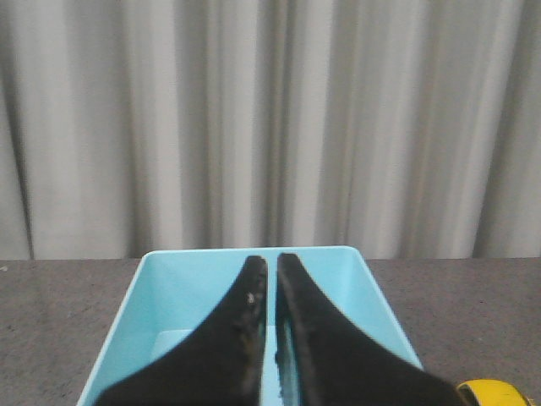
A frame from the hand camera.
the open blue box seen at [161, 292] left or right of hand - Left
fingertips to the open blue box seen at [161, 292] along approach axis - 30.2cm
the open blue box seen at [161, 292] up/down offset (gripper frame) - 20.4cm down
